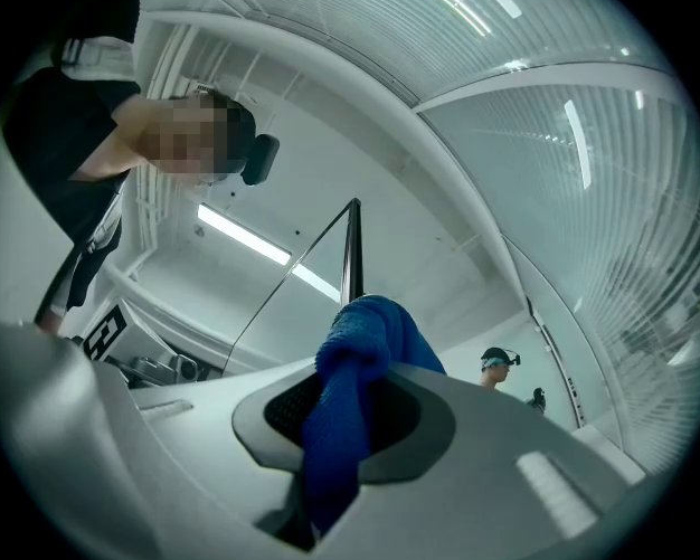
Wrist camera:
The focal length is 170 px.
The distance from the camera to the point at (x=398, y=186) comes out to 4.8 ft.
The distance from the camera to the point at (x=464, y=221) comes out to 5.3 ft.
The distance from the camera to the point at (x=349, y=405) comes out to 0.2 ft.
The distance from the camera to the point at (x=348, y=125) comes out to 3.8 ft.
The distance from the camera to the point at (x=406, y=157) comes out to 4.3 ft.
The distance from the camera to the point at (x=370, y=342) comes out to 0.3 ft.
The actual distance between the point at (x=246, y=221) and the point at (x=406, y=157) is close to 5.9 ft.
